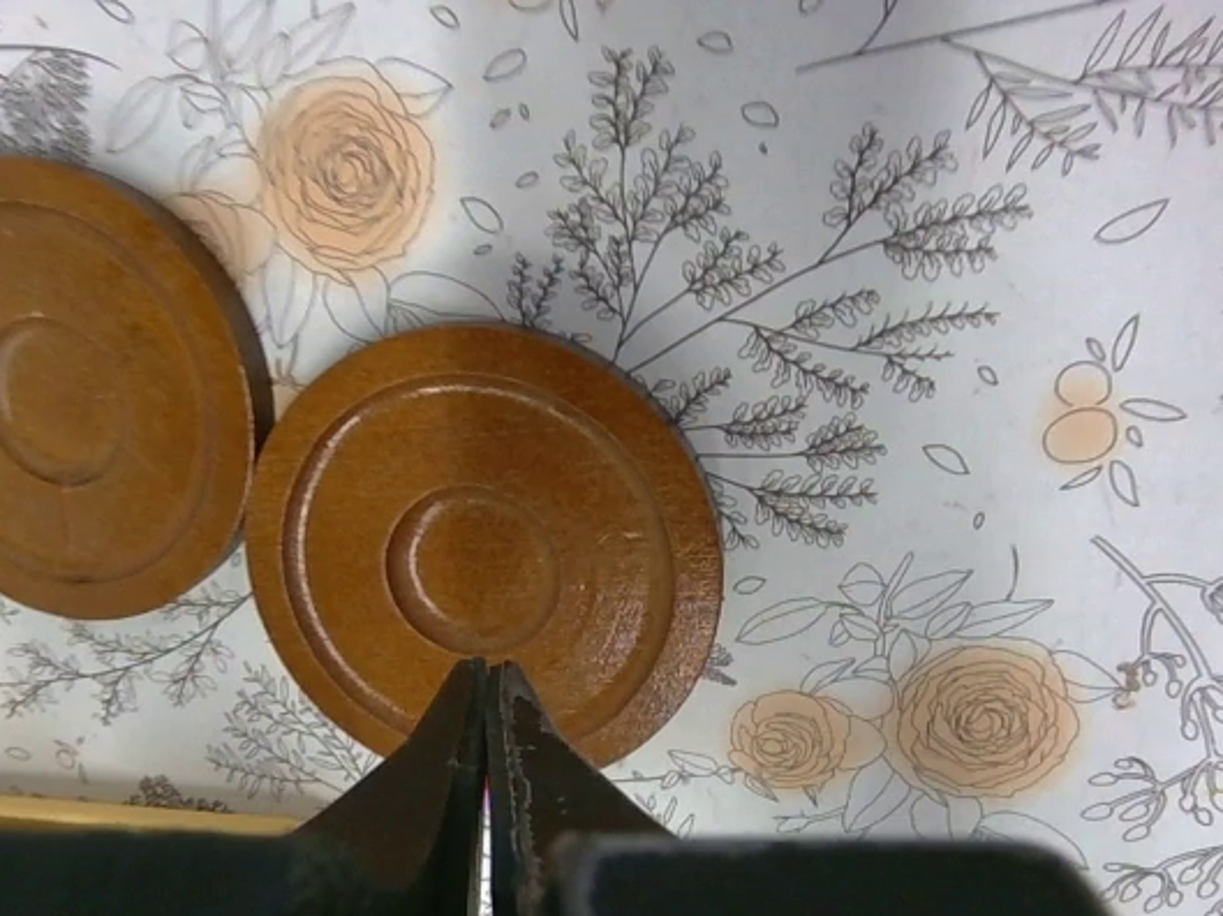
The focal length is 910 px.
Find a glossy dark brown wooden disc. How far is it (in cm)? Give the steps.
Position in the image: (472, 496)
Endpoints: (248, 529), (719, 554)
Size in pixels = sqrt((719 - 248)^2 + (554 - 529)^2) = 472 px
Actual size ≈ 10.6 cm
Depth = focal length * actual size / size in pixels = 910 * 10.6 / 472 = 20.4 cm
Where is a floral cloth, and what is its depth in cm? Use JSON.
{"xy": [893, 244], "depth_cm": 17.1}
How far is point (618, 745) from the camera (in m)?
0.21
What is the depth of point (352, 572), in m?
0.21
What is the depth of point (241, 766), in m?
0.25
